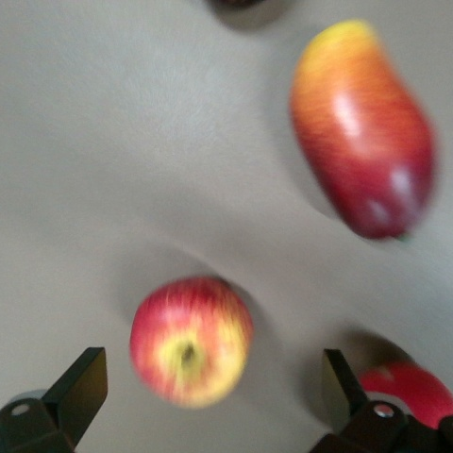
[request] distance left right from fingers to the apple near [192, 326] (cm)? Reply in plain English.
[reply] Should be 1.4cm left.
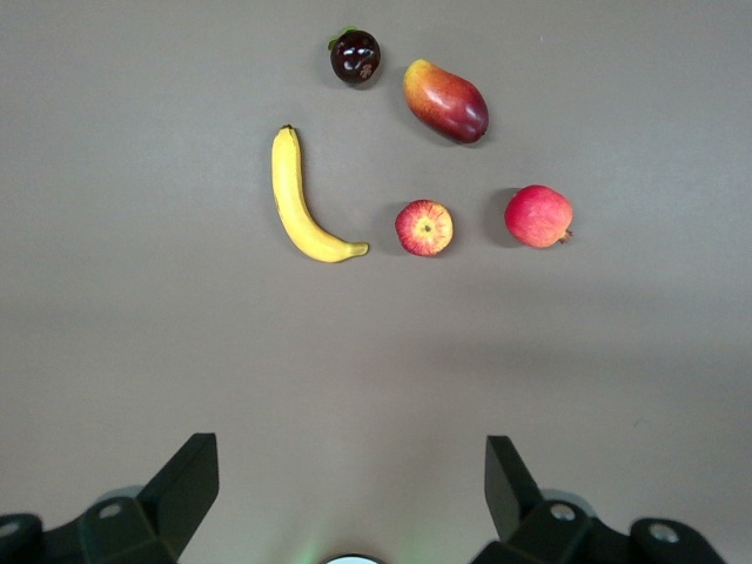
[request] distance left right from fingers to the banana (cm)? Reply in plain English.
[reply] Should be 6.2cm left.
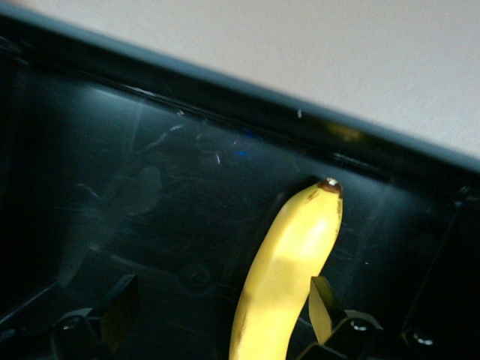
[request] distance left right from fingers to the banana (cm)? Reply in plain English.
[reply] Should be 3.8cm right.
